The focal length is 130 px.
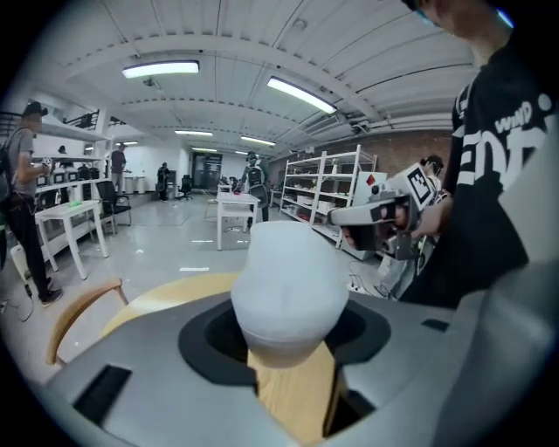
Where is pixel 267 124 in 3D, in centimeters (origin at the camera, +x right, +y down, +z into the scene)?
(-45.4, -308.6, 355.5)

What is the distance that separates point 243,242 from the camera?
7.425ft

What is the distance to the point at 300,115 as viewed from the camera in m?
2.853

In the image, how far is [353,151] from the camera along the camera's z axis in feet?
9.169

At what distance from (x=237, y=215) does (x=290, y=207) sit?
2758mm

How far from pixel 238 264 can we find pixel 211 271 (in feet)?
1.181

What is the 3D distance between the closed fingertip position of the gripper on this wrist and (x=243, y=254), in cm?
191.8

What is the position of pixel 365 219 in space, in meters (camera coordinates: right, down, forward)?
(0.120, -0.005, 0.172)

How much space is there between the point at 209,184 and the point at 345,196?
5.468 m

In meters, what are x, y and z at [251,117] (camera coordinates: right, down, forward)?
(-0.887, -3.013, 3.122)

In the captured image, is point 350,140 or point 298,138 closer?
point 350,140

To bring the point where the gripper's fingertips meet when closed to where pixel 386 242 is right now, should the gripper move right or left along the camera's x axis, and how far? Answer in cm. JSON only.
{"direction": "right", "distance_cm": 17.4}

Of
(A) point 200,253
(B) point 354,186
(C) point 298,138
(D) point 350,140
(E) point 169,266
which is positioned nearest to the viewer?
(E) point 169,266

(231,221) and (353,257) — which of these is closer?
(353,257)

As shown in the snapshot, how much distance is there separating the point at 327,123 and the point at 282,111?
1156mm

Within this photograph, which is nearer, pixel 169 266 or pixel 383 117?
pixel 169 266

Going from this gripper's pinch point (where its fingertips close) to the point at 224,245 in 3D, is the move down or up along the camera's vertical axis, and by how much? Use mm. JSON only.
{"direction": "down", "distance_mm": 321}

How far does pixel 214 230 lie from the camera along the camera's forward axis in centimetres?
249.6

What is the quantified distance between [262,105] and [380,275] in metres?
4.268

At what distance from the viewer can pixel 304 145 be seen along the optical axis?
4.608 meters

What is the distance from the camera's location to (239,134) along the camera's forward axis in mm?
4434

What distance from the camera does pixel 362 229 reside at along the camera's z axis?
22.6 cm

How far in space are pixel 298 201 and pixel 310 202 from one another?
47.9cm

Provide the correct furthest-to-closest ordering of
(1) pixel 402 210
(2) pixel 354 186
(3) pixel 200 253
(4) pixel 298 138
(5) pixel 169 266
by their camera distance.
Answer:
1. (4) pixel 298 138
2. (2) pixel 354 186
3. (3) pixel 200 253
4. (5) pixel 169 266
5. (1) pixel 402 210

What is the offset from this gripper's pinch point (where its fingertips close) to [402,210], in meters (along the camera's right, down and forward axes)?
(0.184, -0.073, 0.058)

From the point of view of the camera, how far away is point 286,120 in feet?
10.392

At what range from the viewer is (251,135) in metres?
4.593
